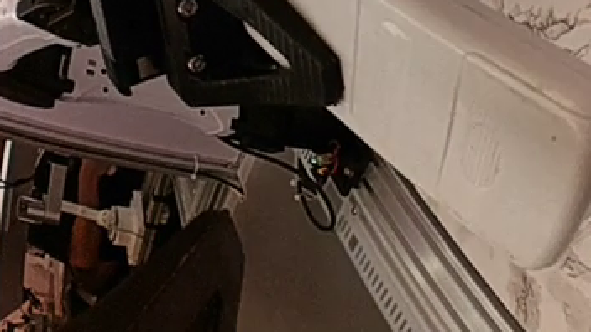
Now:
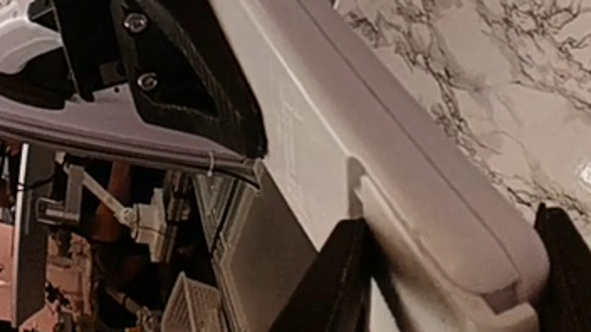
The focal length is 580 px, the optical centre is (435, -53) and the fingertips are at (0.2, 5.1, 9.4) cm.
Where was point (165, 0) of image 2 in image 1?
out of view
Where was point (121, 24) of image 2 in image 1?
[173, 11]
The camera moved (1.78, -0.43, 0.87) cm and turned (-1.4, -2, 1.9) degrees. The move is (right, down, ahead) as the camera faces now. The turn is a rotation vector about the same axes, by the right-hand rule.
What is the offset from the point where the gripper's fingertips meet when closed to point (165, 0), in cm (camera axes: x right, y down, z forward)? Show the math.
In image 1: out of view, so can't triangulate
Depth by eye ≈ 14.4 cm
Right of the camera ≈ -7.3 cm
Down from the camera ≈ 1.4 cm
From the fingertips = (right, down, depth) − fingertips = (-7.3, 1.4, 14.4) − (0.2, 5.1, 9.4) = (-7.5, -3.7, 5.0) cm
Between the fingers? no
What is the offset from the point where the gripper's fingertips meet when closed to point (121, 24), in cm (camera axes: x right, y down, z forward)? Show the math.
In image 1: (173, 11)
Lens distortion: too large to triangulate
Depth by eye ≈ 16.1 cm
Right of the camera ≈ -9.7 cm
Down from the camera ≈ 2.4 cm
From the fingertips = (right, down, depth) − fingertips = (-9.7, 2.4, 16.1) − (0.2, 5.1, 9.4) = (-9.9, -2.7, 6.7) cm
Between the fingers? no
